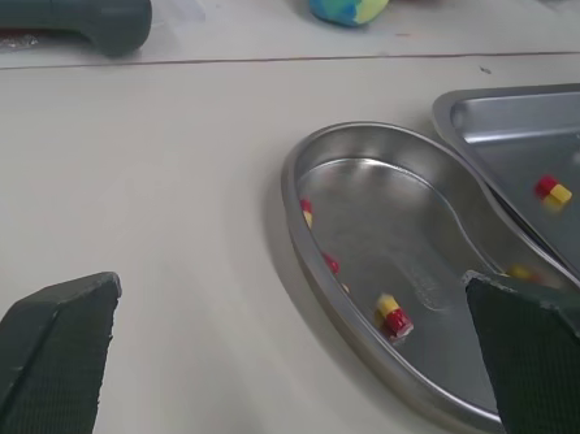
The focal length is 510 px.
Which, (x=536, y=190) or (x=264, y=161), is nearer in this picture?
(x=264, y=161)

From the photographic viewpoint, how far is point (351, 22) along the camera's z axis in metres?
0.41

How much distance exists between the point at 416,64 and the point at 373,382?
11.28 inches

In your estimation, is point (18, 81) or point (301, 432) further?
point (18, 81)

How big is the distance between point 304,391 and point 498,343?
0.334ft

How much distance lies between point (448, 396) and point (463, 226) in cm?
12.2

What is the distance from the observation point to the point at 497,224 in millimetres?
255

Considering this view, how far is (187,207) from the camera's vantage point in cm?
23.1

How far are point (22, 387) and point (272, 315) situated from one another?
0.473ft

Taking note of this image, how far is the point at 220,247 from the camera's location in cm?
21.8

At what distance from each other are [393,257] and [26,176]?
17.4 cm

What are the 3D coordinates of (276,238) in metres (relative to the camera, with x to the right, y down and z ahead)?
(-0.006, 0.010, 0.232)

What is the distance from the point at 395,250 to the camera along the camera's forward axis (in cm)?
25.2

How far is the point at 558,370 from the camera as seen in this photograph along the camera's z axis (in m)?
0.07

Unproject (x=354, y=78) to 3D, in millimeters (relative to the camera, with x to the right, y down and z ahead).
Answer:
(44, -96, 365)

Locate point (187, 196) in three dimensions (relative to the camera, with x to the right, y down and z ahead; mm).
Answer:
(-48, -9, 237)

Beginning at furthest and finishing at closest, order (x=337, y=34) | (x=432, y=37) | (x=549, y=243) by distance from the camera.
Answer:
1. (x=432, y=37)
2. (x=337, y=34)
3. (x=549, y=243)

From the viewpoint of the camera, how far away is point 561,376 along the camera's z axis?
7.4 cm

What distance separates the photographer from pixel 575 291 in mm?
233

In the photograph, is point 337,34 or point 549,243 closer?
point 549,243

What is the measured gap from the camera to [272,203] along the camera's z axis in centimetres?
24.9

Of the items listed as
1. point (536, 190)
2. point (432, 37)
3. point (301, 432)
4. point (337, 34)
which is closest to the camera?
point (301, 432)

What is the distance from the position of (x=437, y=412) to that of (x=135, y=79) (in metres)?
0.24
